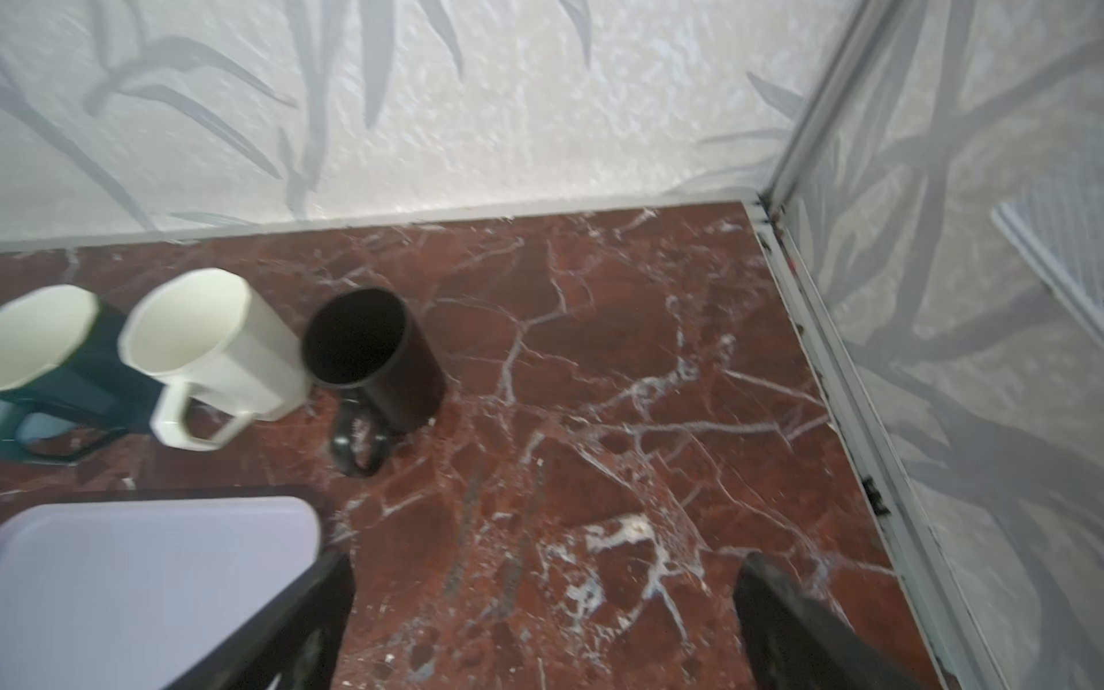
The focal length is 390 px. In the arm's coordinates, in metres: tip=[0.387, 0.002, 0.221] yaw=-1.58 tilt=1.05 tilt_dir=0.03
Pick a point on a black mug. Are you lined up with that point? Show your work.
Black mug: at (372, 352)
Spot straight below the gripper: (556, 601)
Offset right in the image ≈ -0.149 m
Offset up in the image ≈ 0.171 m
Image right, in the arm's axes = (cos(yaw), sin(yaw)) = (cos(-1.58), sin(-1.58)) = (-0.009, -1.000)
Image up, in the arm's axes = (-sin(yaw), cos(yaw)) = (1.000, -0.009)
Move = offset right × image right + offset up × image up = -0.149 × (-0.009, -1.000) + 0.171 × (1.000, -0.009) = (0.172, 0.147) m
New position = tip + move = (0.387, 0.002) + (0.172, 0.147) = (0.559, 0.149) m
Length of the move = √(0.172² + 0.147²) = 0.226 m
Lined up (within 0.02 m)? 0.226 ≥ 0.02, so no
